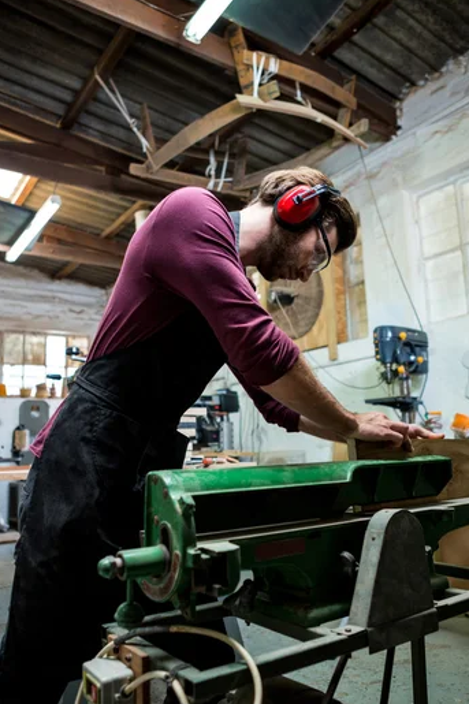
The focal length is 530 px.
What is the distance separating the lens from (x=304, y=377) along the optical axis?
953 mm

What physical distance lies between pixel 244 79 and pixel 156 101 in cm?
103

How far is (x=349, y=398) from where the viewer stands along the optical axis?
14.3ft

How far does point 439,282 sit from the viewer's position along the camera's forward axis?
395 cm

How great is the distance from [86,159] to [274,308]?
2.07 metres

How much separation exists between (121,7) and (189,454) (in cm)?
245

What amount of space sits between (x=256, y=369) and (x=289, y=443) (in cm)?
407

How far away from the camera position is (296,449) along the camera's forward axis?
4.75 m

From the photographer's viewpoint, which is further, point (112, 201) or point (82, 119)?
point (112, 201)

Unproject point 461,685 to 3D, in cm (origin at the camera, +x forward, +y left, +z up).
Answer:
(185, -80, -118)

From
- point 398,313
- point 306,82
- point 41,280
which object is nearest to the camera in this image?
point 306,82

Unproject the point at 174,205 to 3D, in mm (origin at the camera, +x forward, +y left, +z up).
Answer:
(986, 111, 268)

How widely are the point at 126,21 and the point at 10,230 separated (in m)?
2.24

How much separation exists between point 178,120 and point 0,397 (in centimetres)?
433

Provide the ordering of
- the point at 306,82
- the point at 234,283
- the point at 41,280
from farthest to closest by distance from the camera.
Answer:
the point at 41,280, the point at 306,82, the point at 234,283

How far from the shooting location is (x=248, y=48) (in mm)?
3396

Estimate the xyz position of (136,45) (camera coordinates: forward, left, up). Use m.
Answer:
(3.43, 0.62, 1.94)

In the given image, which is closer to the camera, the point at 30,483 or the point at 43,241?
the point at 30,483

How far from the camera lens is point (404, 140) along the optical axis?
4177 mm

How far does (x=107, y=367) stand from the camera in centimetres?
102

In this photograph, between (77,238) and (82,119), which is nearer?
(82,119)

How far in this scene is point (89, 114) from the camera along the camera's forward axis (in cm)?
416

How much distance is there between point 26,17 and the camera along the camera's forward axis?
10.6 feet
